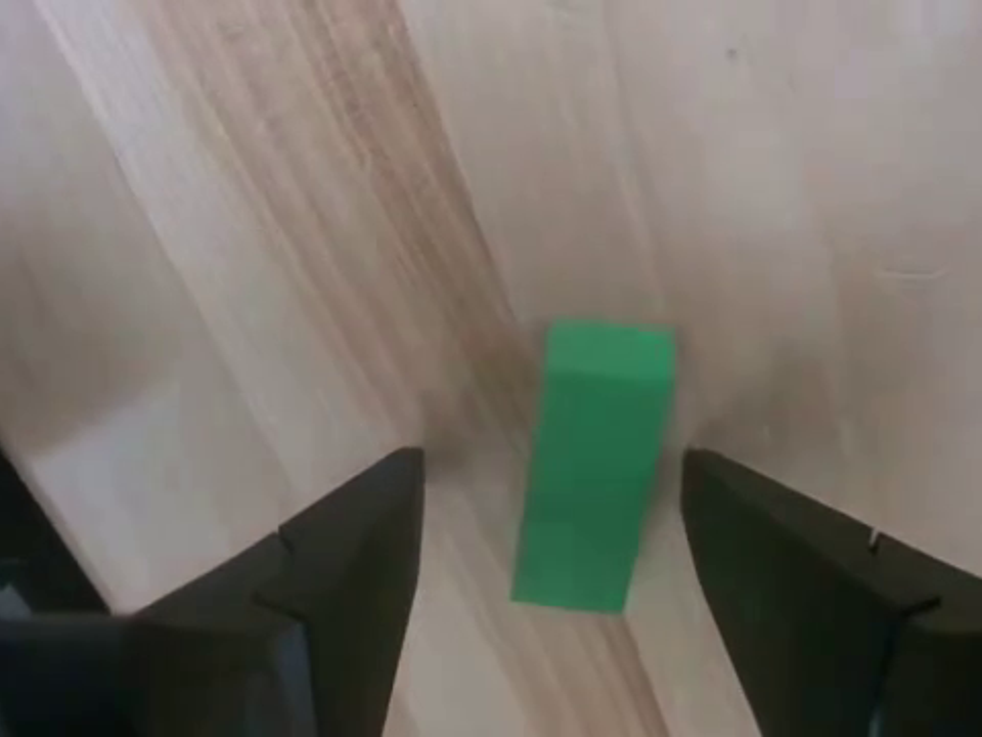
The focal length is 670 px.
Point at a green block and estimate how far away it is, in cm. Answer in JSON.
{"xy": [610, 367], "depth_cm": 8.8}
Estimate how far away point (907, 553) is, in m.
0.068
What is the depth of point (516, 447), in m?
0.097
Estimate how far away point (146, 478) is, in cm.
10.5
